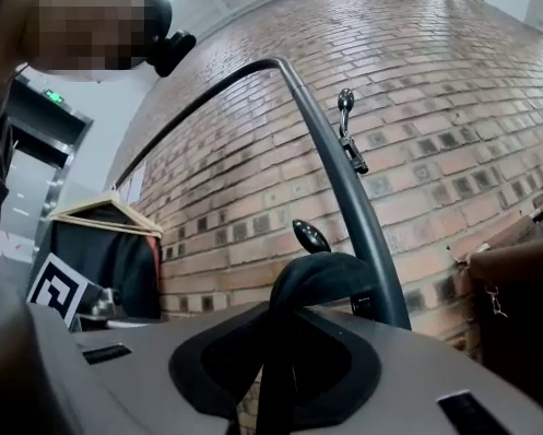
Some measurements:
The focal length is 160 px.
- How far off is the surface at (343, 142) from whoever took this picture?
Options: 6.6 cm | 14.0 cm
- 14.0 cm
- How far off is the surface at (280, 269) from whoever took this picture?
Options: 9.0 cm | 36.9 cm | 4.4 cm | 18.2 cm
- 36.9 cm
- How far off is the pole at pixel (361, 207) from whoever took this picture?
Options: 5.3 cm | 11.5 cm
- 11.5 cm
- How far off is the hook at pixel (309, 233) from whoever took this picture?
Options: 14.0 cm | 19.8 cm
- 14.0 cm
